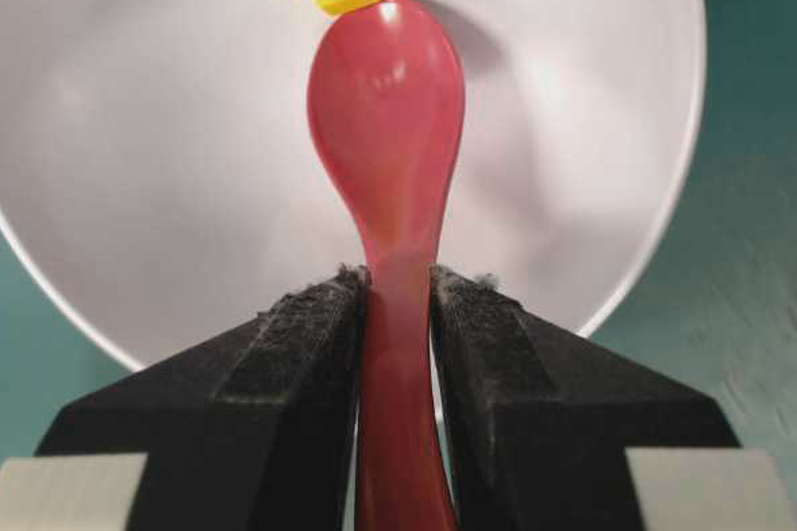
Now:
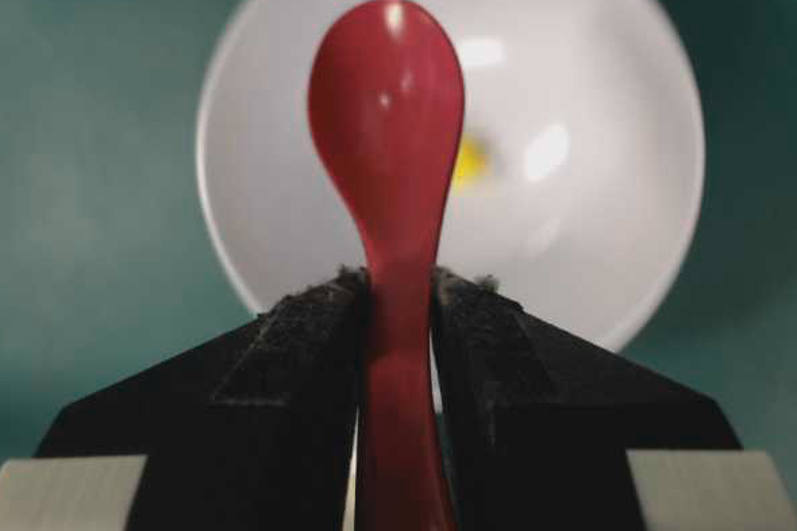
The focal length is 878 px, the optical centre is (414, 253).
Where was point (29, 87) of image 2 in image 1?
out of view
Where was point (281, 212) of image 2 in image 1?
[112, 193]
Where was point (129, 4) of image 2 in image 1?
out of view
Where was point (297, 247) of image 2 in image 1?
[135, 242]
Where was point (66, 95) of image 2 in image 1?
out of view
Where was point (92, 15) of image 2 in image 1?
out of view
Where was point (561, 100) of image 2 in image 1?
[506, 61]
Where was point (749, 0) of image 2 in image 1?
out of view
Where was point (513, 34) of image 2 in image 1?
out of view
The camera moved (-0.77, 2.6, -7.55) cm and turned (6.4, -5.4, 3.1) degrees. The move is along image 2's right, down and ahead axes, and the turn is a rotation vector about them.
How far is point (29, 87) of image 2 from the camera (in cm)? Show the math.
In image 1: out of view, so can't triangulate
Depth by eye ≈ 34.1 cm
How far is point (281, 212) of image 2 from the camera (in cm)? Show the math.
In image 1: (112, 193)
Lens distortion: small
Without the rotation = (112, 193) rotated by (-6.4, 5.4, -3.1) degrees = (202, 305)
Shift in y = 305 - 212 = 93 px
Pixels from centre = 305 - 253 = 52 px
Depth = (focal length · move down - pixels from centre · move ahead) / shift = (878 · 2.6 - 52 · (-7.55)) / 93 = (2282.8 - (-392.6)) / 93 = 2675.4 / 93 = 28.8 cm
